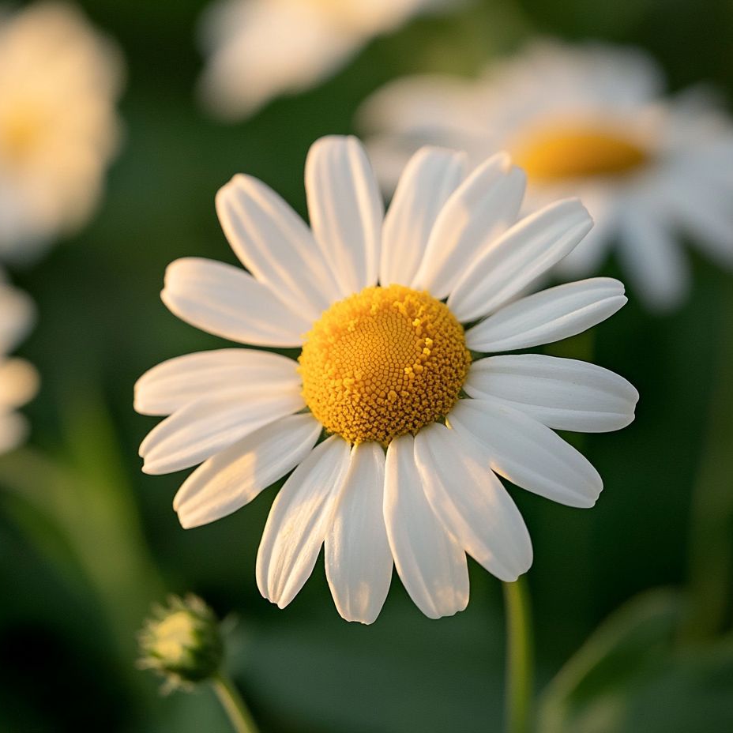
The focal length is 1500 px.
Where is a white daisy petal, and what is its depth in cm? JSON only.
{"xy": [421, 537], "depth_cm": 12.3}
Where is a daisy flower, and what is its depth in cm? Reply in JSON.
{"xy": [384, 375], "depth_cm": 13.2}
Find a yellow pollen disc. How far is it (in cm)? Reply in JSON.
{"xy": [383, 363], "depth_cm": 13.3}
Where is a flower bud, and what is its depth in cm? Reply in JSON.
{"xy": [182, 641], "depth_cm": 13.9}
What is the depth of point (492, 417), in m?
0.127
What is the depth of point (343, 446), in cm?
13.3
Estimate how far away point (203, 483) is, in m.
0.131
